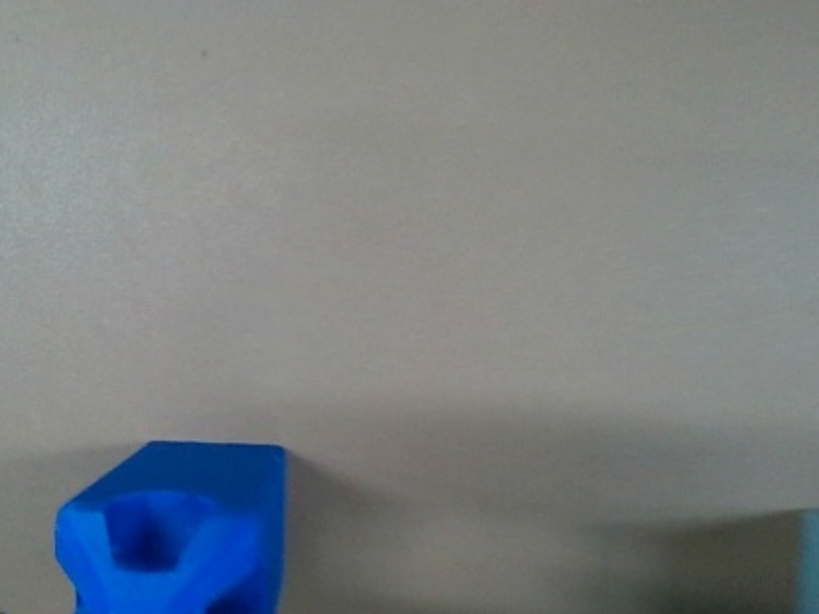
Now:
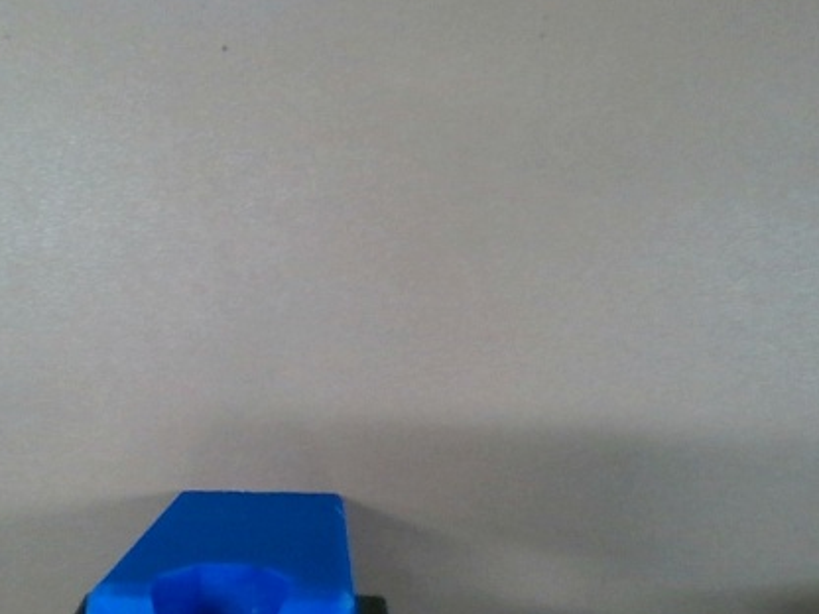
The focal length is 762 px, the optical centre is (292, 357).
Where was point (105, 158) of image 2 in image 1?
[100, 147]
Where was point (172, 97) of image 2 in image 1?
[158, 95]
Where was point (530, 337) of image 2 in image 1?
[460, 309]
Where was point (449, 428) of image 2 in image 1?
[389, 384]
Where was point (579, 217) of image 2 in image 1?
[504, 207]
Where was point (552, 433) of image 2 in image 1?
[476, 391]
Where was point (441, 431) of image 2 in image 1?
[382, 387]
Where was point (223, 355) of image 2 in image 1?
[198, 318]
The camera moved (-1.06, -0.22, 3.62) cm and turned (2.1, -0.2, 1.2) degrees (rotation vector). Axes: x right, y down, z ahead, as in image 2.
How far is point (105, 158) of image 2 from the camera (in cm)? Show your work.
Match in image 1: (100, 147)
Lens distortion: small
With the camera's turn undone = (100, 147) rotated by (-2.1, 0.2, -1.2) degrees = (101, 181)
Disparity in y = 181 - 158 = 23 px
Pixels from centre = 181 - 357 = -176 px
Depth = (focal length * move down - pixels from centre * move ahead) / disparity = (762 * (-0.22) - (-176) * 3.62) / 23 = (-167.64 - (-637.12)) / 23 = 469.48 / 23 = 20.4 cm
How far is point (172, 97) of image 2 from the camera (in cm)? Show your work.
Match in image 1: (158, 95)
Lens distortion: small
With the camera's turn undone = (158, 95) rotated by (-2.1, 0.2, -1.2) degrees = (157, 129)
Disparity in y = 129 - 97 = 32 px
Pixels from centre = 129 - 357 = -228 px
Depth = (focal length * move down - pixels from centre * move ahead) / disparity = (762 * (-0.22) - (-228) * 3.62) / 32 = (-167.64 - (-825.36)) / 32 = 657.72 / 32 = 20.6 cm
